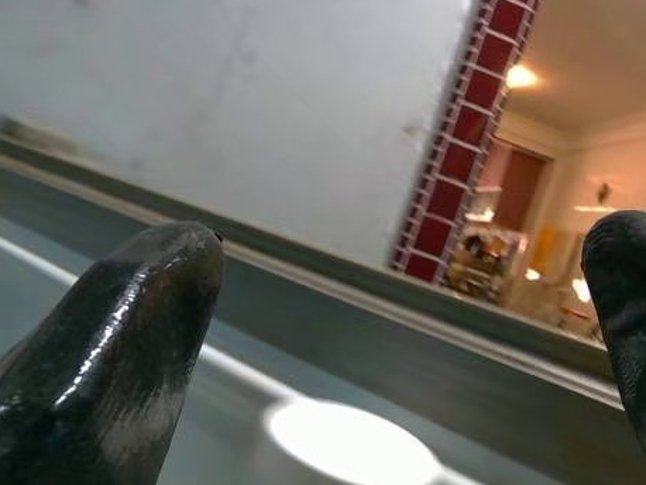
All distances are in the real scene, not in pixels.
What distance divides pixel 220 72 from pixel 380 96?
249 mm

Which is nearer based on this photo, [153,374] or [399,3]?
[153,374]

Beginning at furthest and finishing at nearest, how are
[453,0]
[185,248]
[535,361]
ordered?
[453,0] > [535,361] > [185,248]

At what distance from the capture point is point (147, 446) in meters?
0.077

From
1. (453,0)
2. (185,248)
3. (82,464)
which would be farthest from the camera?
(453,0)

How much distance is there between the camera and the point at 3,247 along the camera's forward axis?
0.245 metres

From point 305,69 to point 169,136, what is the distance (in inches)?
9.15

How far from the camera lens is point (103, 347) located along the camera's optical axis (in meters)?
0.065

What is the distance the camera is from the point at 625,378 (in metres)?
0.086

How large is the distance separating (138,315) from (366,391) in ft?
0.556

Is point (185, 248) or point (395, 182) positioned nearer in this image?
point (185, 248)

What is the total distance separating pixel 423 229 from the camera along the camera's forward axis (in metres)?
0.876

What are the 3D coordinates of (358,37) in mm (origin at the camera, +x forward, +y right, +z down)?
(862, 55, -318)

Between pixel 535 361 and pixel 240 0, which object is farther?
pixel 240 0

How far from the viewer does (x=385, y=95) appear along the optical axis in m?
0.873

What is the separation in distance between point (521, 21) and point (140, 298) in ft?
2.924

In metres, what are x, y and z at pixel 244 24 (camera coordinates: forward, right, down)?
(0.863, -0.121, -0.336)

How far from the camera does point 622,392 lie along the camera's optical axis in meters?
0.088

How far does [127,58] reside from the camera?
873 millimetres

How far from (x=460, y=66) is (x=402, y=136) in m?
0.138

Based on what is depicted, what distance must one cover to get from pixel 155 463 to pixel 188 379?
0.61 inches

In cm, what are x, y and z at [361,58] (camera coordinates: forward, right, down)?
(86.9, 6.0, -28.7)

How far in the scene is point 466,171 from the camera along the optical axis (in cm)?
86.1
